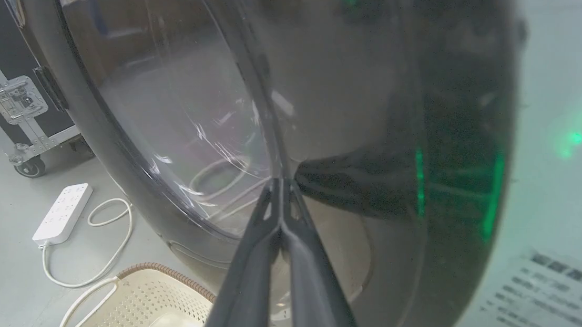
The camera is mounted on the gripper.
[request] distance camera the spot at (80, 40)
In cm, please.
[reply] From the lens, the spot at (80, 40) is about 27.5 centimeters away.
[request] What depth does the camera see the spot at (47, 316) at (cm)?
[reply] The spot at (47, 316) appears at a camera distance of 53.5 centimeters.
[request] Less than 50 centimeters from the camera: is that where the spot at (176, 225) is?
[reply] yes
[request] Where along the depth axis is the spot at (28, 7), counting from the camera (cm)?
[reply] Looking through the camera, the spot at (28, 7) is about 25.9 centimeters away.
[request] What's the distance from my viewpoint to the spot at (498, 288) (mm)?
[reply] The estimated depth of the spot at (498, 288) from the camera is 100 millimeters.
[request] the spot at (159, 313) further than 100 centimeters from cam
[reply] no
